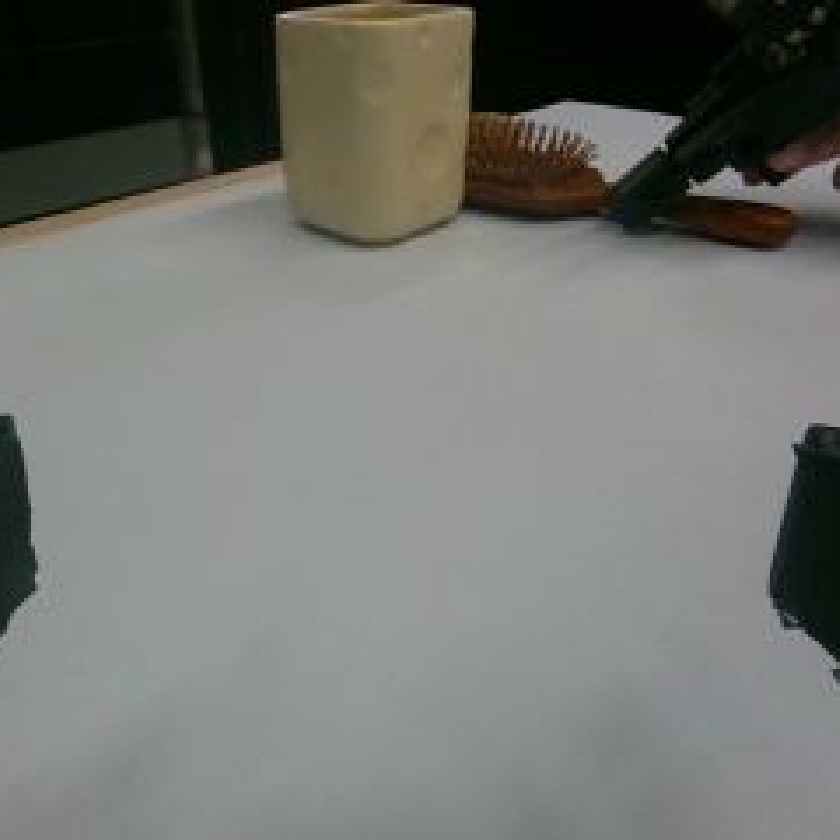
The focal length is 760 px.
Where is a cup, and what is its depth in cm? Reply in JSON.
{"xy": [376, 117], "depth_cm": 37.2}
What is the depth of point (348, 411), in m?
0.277
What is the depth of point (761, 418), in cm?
26.4
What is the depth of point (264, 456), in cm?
25.5
